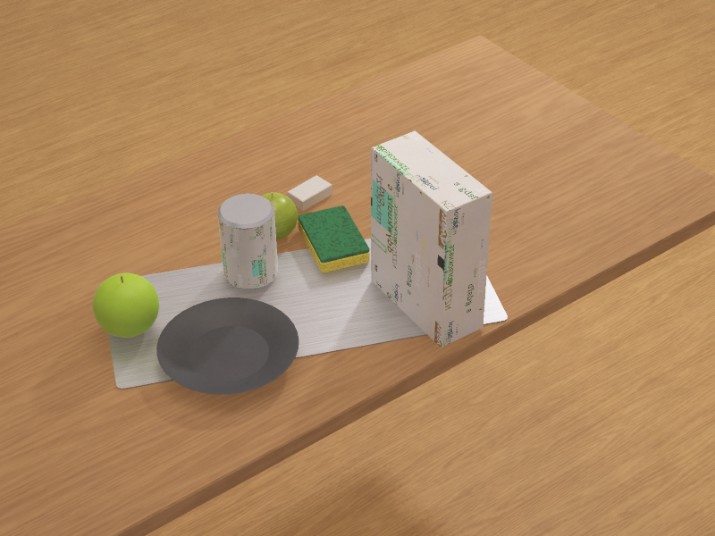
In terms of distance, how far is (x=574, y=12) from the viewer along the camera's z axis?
3.730 m

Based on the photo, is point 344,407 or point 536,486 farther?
point 536,486

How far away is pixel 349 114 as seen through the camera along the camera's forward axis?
2083mm

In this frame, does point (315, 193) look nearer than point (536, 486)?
Yes

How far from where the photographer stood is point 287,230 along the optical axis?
1812 mm

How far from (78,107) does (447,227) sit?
203.9 cm

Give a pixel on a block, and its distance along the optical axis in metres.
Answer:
(310,192), 1.894 metres

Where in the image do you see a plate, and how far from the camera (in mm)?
[227,346], 1664 mm

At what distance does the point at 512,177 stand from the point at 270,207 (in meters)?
0.421

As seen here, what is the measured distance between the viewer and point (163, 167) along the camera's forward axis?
6.485 feet

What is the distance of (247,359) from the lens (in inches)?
64.78

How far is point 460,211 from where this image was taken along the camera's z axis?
1.540 m

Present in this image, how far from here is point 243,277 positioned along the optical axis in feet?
5.699

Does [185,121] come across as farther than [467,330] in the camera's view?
Yes

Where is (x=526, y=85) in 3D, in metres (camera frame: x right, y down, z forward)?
(0.276, -0.298, 2.146)

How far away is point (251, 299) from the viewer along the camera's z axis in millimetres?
1709

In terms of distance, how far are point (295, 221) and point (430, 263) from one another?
283 millimetres

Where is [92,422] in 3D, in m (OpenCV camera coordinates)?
(-0.316, 0.185, 1.572)

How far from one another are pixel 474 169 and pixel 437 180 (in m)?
0.402
